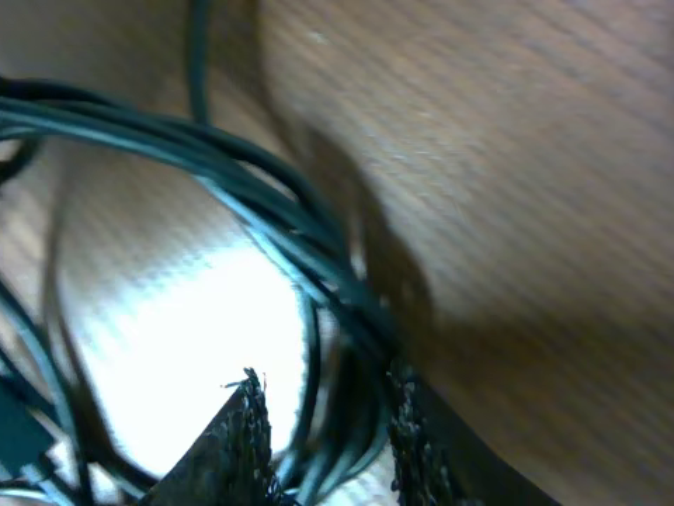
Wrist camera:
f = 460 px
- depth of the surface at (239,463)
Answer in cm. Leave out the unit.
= 7.9
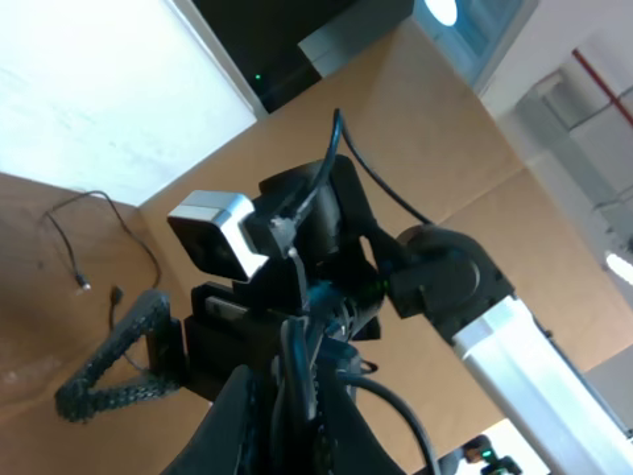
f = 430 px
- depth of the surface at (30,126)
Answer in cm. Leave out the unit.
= 56.9
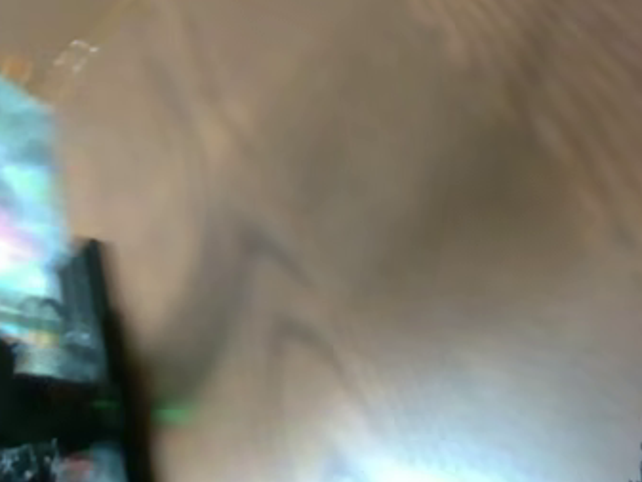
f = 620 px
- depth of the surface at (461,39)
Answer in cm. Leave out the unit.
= 45.8
